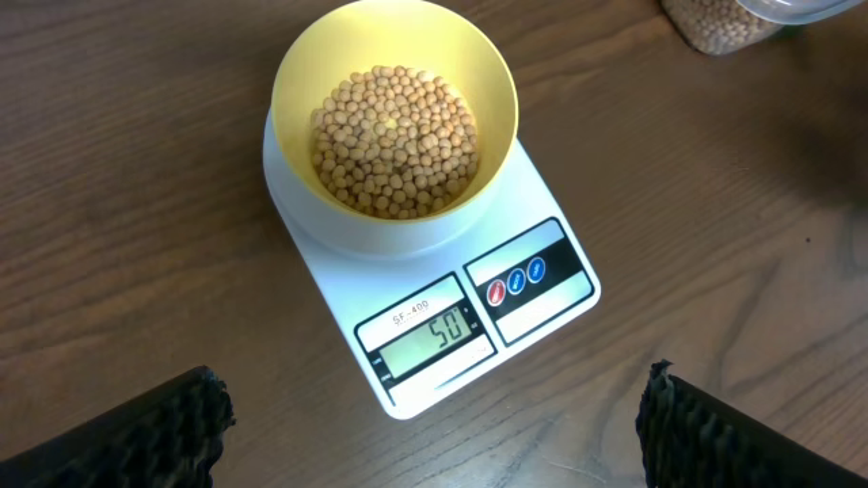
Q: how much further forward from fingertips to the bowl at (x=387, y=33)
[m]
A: About 0.189 metres
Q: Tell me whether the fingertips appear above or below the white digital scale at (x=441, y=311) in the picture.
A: Below
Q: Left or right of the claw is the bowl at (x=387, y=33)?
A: Left
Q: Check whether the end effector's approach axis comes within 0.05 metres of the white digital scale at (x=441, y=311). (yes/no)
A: No
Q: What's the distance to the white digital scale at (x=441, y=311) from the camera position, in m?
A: About 0.256 metres
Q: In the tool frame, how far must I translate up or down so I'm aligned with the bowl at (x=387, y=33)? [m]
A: Up: 0.071 metres
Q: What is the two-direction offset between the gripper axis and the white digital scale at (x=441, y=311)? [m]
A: Right: 0.003 metres; down: 0.075 metres
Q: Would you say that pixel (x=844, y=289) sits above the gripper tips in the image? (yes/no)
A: Yes
